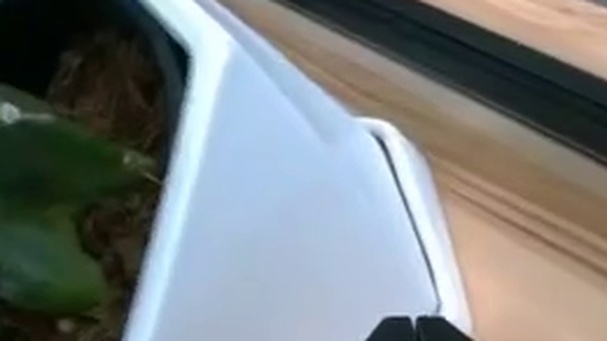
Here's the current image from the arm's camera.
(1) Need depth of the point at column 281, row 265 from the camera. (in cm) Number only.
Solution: 15.0
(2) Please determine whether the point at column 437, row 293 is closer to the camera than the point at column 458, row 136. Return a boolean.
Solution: true
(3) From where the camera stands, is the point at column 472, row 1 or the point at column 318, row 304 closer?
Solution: point at column 318, row 304
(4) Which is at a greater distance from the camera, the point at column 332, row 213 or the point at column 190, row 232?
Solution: point at column 332, row 213
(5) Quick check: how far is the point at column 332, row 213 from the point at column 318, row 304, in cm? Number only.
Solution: 2.0
